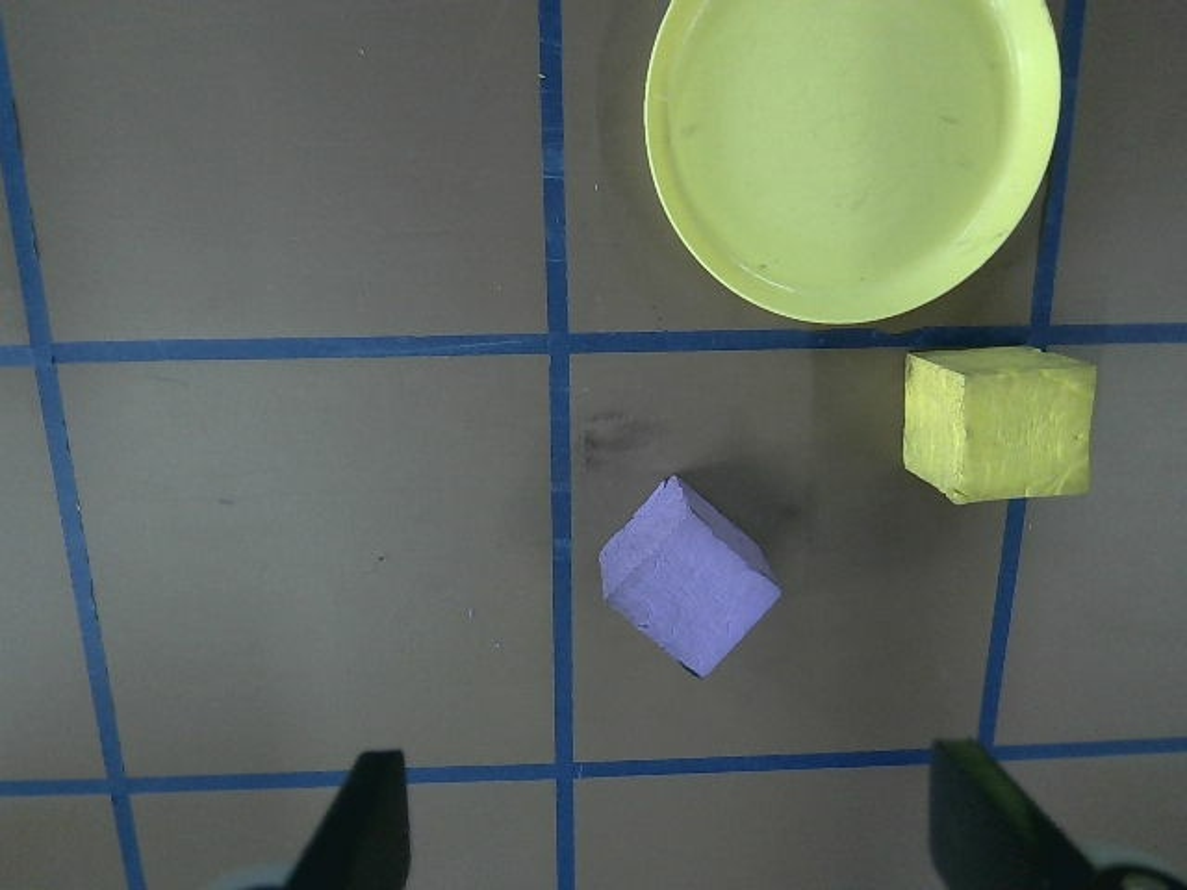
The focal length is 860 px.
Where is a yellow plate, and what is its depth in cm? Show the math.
Pixel: (850, 149)
Endpoints: (650, 161), (1046, 161)
Size in the image = 1046 − 650 = 396 px
Physical size ≈ 17.9 cm
Depth = focal length × physical size ÷ size in the image = 860 × 17.9 ÷ 396 = 38.9 cm
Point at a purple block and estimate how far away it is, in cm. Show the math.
Pixel: (687, 575)
Endpoints: (627, 524), (747, 632)
Size in the image = √((747 − 627)² + (632 − 524)²) = 161 px
Physical size ≈ 7.9 cm
Depth = focal length × physical size ÷ size in the image = 860 × 7.9 ÷ 161 = 42.2 cm
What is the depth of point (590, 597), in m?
0.450
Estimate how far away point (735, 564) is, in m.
0.385
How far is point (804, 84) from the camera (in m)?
0.385
